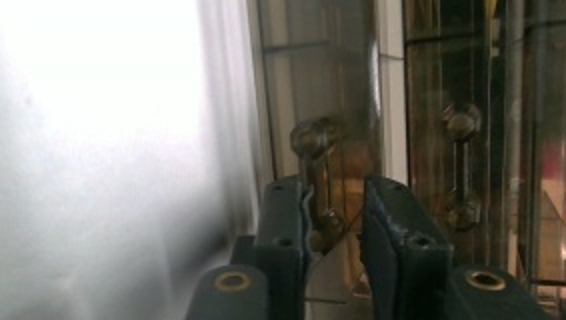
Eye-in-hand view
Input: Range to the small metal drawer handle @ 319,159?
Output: Approximately 10.0 cm.
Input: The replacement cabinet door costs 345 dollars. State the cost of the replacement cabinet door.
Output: 345 dollars
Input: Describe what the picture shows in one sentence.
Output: A dark gripper reaches toward a handle on a shiny, see-through panel, with a similar handle to the right and a bright white surface on the left.
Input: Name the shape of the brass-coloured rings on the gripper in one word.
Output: Round
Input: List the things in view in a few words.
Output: Gripper jaws, two handles, glossy transparent panels, white surface
